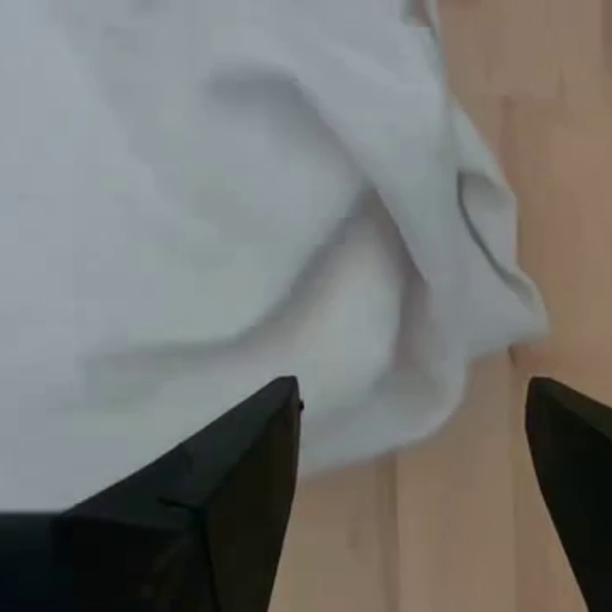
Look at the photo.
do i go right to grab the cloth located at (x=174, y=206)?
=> no
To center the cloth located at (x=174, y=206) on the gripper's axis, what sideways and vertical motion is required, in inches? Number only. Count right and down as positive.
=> -3.3, -0.9
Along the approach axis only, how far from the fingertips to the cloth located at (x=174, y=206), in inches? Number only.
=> 4.1
